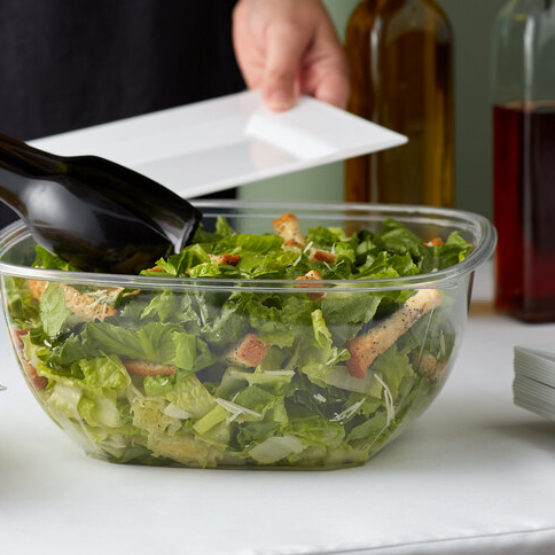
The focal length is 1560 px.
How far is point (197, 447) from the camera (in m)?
0.846
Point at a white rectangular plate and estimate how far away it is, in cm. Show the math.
Location: (227, 142)
Endpoints: (34, 146), (403, 135)
Span in pixels = √((403 − 34)² + (146 − 135)²) = 369 px
Real span ≈ 26.3 cm
Distance = focal length × real span ÷ span in pixels = 1560 × 26.3 ÷ 369 = 111.2 cm
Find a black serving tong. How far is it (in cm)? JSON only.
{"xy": [84, 204], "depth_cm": 93.7}
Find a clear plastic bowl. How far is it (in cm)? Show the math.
Location: (235, 375)
Endpoints: (20, 361), (460, 334)
Span in pixels = √((460 − 20)² + (361 − 334)²) = 441 px
Real span ≈ 23.6 cm
Distance = focal length × real span ÷ span in pixels = 1560 × 23.6 ÷ 441 = 83.5 cm
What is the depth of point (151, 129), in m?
1.146
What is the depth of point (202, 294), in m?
0.818
